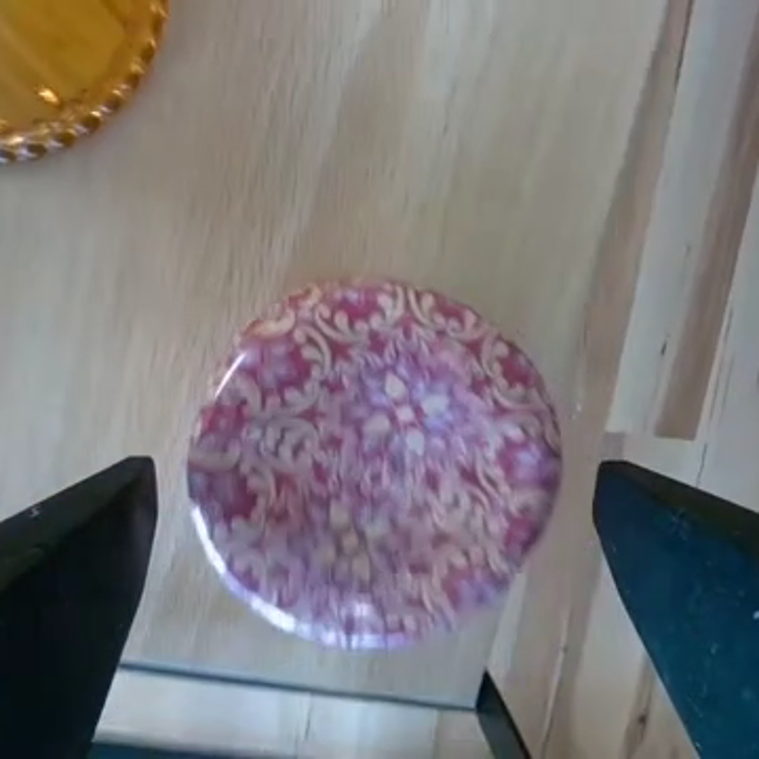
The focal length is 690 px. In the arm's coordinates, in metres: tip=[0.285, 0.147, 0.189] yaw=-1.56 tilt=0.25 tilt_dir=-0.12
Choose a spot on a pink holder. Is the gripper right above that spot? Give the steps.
Pink holder: pixel (376, 458)
Going straight down, the gripper lands at: (382, 503)
Gap right in the image ≈ -0.001 m
Gap up in the image ≈ 0.008 m
Image right, in the arm's axes = (cos(yaw), sin(yaw)) = (cos(-1.56), sin(-1.56)) = (0.011, -1.000)
Image up, in the arm's axes = (-sin(yaw), cos(yaw)) = (1.000, 0.011)
Move = gap right × image right + gap up × image up = -0.001 × (0.011, -1.000) + 0.008 × (1.000, 0.011) = (0.008, 0.001) m
Target = tip + move = (0.285, 0.147) + (0.008, 0.001) = (0.293, 0.148) m
Length of the move = √(0.008² + 0.001²) = 0.008 m
Lined up (within 0.02 m)? 0.008 < 0.02, so yes
